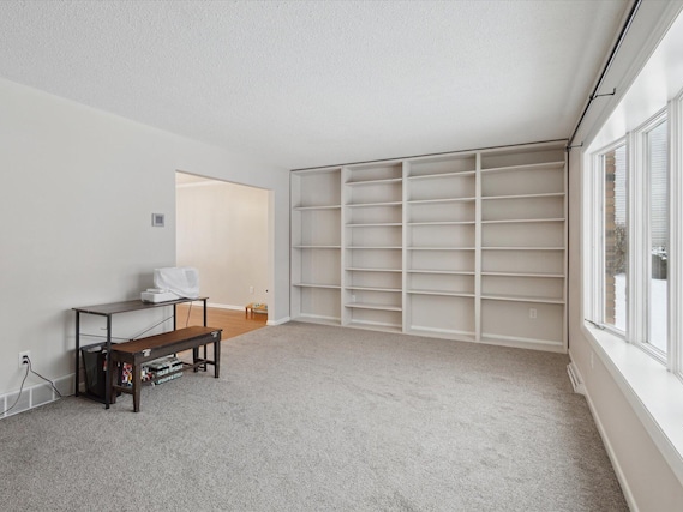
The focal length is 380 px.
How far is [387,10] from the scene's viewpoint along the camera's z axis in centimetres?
187

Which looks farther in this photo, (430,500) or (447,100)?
(447,100)

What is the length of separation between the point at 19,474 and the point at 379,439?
1932mm

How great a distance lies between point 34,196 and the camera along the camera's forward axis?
2.72 m

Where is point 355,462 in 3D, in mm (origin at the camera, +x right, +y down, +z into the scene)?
(76, 1123, 2070)

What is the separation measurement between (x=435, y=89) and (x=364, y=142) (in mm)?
1504

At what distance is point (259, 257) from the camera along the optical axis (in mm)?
6689

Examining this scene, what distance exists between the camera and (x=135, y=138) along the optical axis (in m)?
3.47

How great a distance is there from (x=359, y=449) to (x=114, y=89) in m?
3.00

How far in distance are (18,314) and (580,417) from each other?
4007 mm

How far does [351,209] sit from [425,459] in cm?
401

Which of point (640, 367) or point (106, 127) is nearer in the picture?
point (640, 367)

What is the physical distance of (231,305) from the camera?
22.9 feet

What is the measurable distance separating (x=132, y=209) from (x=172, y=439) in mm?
2180

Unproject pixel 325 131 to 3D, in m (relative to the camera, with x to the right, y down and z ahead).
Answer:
(-0.16, -1.26, 3.83)

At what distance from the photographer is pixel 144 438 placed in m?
2.26

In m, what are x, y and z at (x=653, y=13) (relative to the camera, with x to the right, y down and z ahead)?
(1.27, -0.99, 1.61)

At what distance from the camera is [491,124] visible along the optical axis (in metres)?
3.68

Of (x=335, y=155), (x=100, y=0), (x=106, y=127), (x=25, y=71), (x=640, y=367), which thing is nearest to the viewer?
(x=100, y=0)

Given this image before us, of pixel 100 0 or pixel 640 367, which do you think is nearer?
pixel 100 0

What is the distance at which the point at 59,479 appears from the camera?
184 centimetres

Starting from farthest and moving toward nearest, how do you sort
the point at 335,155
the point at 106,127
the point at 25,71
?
the point at 335,155
the point at 106,127
the point at 25,71

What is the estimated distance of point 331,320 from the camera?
5.83 m
